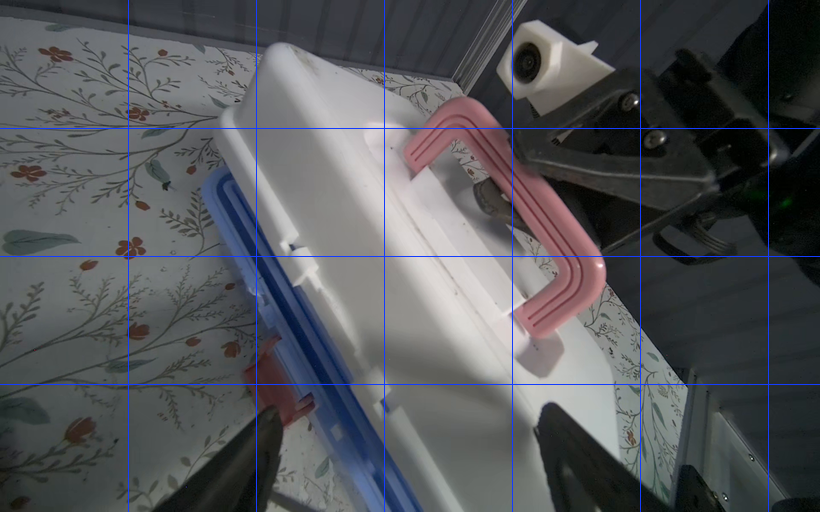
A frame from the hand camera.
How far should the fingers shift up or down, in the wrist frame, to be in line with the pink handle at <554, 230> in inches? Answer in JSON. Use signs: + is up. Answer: {"up_in": 1.6}
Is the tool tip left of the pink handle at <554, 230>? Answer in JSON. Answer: {"value": true}
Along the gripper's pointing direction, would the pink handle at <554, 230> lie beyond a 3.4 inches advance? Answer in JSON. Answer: {"value": false}
